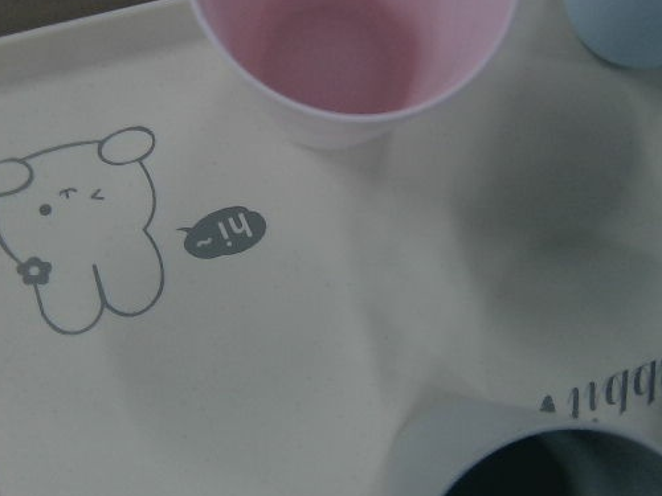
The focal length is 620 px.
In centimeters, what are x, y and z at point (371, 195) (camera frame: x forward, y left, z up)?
(21.8, -1.4, 1.9)

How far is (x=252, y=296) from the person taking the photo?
8.41 inches

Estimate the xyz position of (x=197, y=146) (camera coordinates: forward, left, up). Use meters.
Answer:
(0.214, 0.046, 0.035)

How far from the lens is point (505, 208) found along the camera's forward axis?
22.2 centimetres

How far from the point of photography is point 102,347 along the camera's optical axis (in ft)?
0.685

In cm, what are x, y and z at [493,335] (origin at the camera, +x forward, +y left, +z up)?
(22.0, -5.8, -3.1)

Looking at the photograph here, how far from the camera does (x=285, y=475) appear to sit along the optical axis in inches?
8.34

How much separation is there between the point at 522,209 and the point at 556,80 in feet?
0.166

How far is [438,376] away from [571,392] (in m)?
0.049

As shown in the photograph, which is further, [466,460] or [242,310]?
[242,310]

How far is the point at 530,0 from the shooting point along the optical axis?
8.87 inches

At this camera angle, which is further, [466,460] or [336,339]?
[336,339]

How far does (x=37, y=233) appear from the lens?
209mm

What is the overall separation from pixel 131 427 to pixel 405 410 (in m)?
0.093

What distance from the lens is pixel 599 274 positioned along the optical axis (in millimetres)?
224

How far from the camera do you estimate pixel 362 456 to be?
0.214 metres

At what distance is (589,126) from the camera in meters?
0.226

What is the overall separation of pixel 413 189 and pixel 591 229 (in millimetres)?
68

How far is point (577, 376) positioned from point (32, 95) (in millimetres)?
215

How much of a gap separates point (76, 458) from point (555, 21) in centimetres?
22.8

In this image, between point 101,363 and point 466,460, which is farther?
point 101,363
